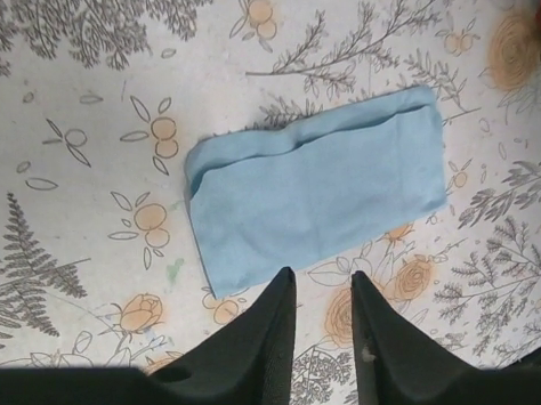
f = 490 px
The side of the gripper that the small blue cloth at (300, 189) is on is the left.
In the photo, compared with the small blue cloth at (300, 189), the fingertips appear lower.
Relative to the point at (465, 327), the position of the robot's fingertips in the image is higher.
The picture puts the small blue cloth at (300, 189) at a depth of 8.9 inches.
